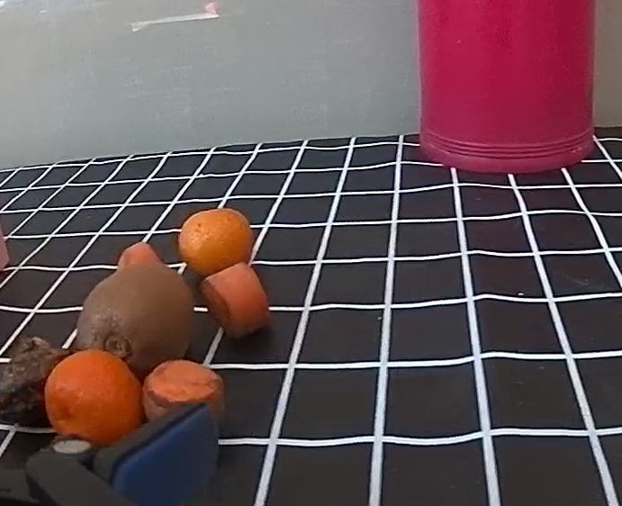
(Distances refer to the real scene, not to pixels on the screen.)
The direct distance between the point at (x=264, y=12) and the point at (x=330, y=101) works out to 98 millimetres.
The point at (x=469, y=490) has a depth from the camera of 206 millimetres.
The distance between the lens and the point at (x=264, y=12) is 550 millimetres.
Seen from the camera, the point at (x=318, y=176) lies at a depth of 481 millimetres.
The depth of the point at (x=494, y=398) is 246 millimetres.
